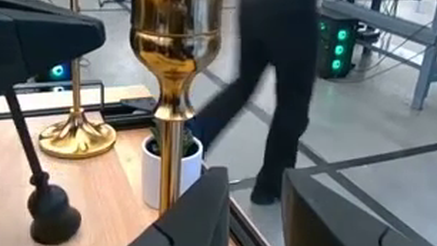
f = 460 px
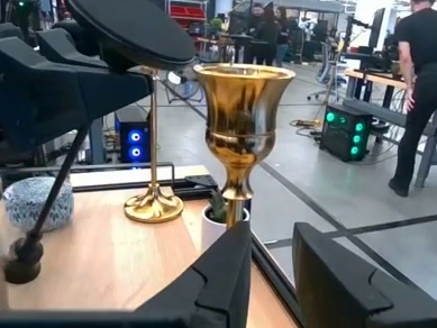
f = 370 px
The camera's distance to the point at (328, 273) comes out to 0.07 meters.
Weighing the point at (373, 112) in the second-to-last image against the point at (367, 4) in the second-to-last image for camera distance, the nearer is the point at (373, 112) in the second-to-last image.
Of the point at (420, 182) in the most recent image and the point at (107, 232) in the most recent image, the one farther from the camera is the point at (420, 182) in the most recent image.
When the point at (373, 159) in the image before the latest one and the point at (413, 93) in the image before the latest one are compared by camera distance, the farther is the point at (413, 93) in the image before the latest one.
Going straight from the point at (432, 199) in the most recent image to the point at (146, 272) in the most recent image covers 3.07 meters.
